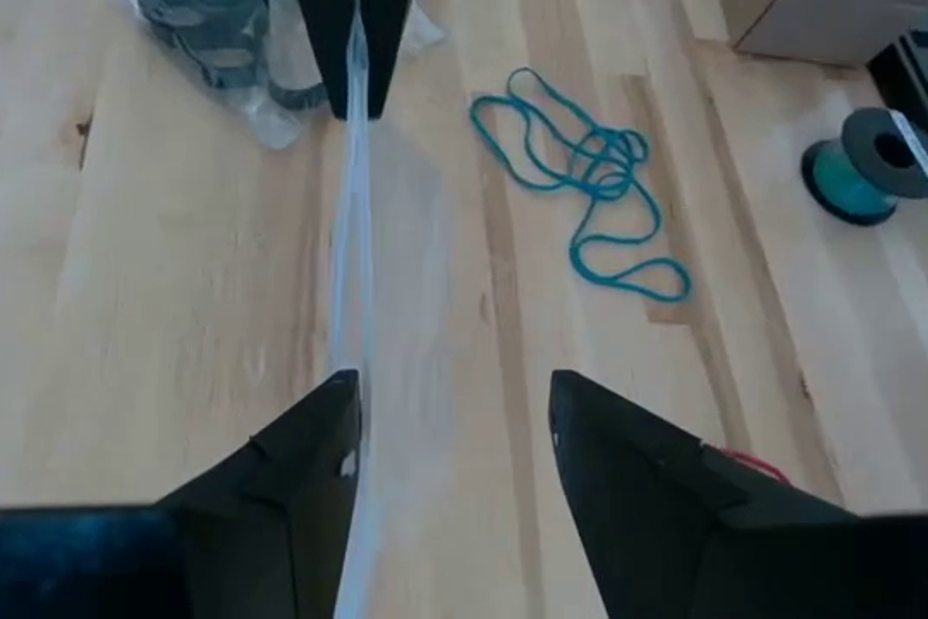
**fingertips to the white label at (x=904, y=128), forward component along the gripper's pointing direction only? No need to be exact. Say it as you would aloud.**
Twenty-seven centimetres.

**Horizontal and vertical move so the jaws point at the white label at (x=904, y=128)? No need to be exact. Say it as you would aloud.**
Thirty centimetres to the right / four centimetres up.

